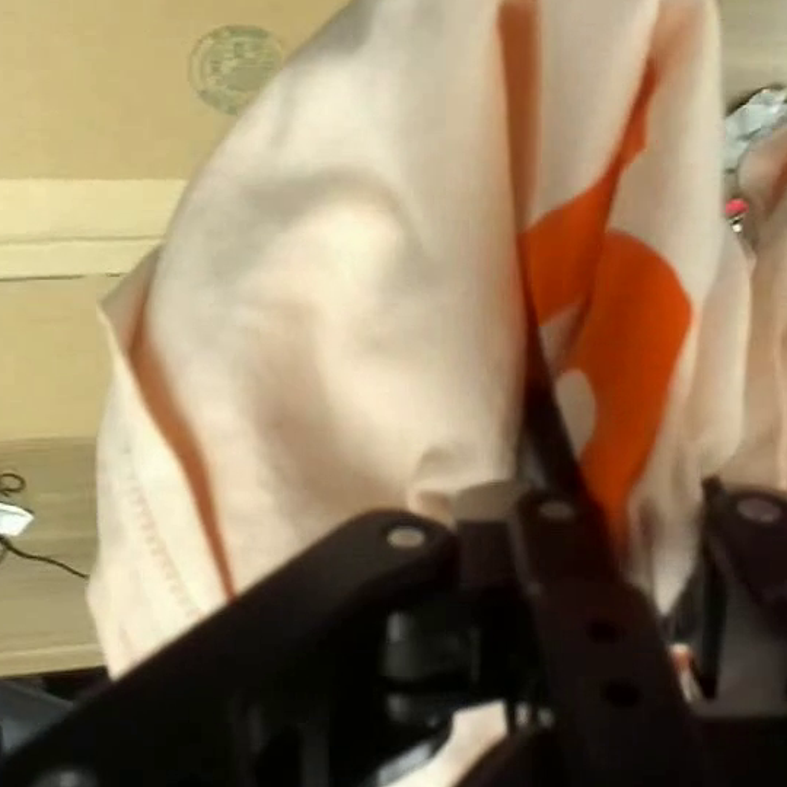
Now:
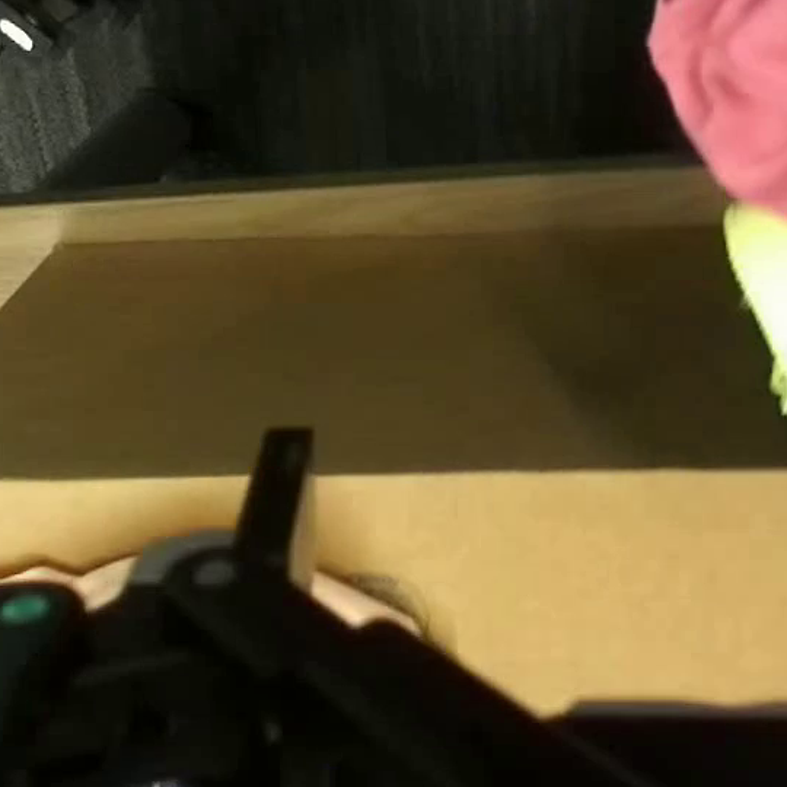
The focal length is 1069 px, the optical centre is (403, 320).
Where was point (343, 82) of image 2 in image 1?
out of view
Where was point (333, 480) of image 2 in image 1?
out of view
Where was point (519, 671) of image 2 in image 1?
hidden
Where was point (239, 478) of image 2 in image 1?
out of view
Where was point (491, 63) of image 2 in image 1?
out of view
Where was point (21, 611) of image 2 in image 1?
on the gripper
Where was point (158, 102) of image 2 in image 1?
out of view
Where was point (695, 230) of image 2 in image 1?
out of view
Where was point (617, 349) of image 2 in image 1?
out of view
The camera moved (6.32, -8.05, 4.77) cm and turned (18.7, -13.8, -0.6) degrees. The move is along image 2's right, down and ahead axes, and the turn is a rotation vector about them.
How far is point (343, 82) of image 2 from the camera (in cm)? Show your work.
In image 1: out of view, so can't triangulate
Depth ≈ 141.6 cm
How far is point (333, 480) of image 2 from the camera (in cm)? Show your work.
In image 1: out of view, so can't triangulate
Depth ≈ 45.1 cm
